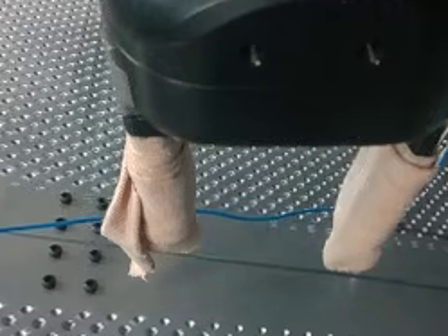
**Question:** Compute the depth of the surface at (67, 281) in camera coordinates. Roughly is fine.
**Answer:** 42 cm.

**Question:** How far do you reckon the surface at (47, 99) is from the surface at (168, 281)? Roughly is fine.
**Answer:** 25 cm.

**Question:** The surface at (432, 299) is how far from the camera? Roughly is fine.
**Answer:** 52 cm.

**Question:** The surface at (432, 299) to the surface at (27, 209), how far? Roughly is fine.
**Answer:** 38 cm.

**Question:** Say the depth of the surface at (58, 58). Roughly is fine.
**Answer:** 64 cm.

